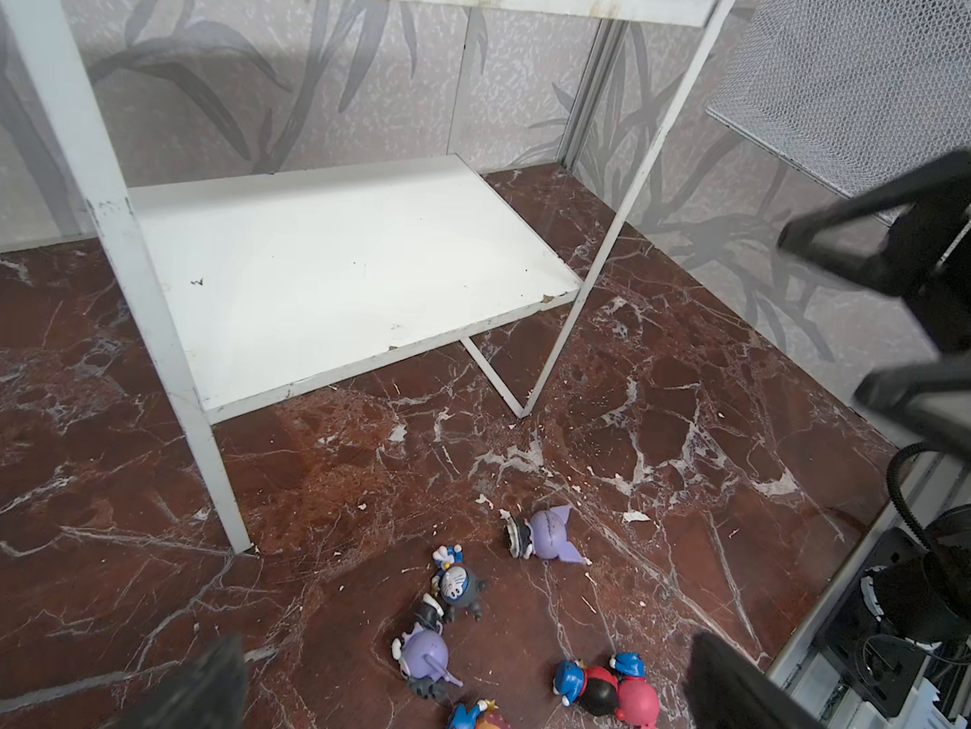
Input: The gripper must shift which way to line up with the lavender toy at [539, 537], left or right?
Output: Easy: right.
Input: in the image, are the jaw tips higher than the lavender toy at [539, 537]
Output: No.
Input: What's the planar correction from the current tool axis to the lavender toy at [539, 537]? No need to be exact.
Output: Move the gripper 6 cm right and 18 cm down.
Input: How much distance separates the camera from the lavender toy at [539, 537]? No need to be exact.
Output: 38 cm.
